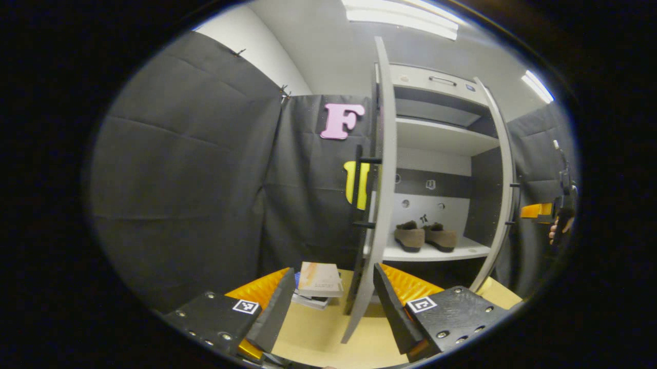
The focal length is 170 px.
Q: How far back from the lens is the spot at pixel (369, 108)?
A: 106.3cm
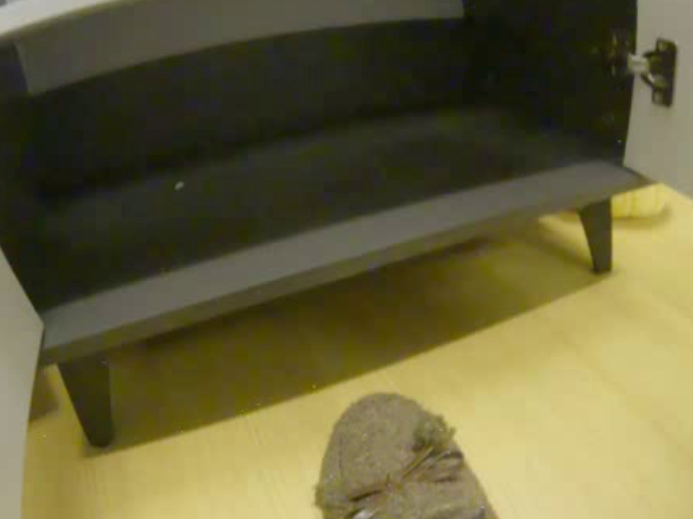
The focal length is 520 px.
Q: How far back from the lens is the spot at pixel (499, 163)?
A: 39.1cm
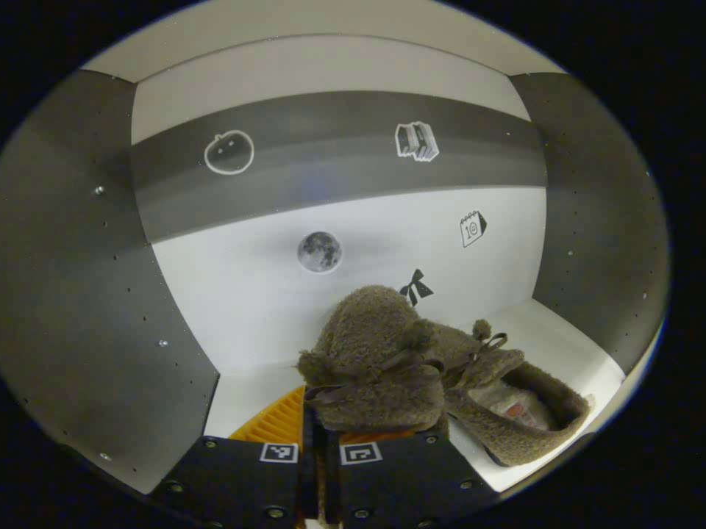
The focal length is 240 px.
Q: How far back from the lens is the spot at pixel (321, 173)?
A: 19.0cm
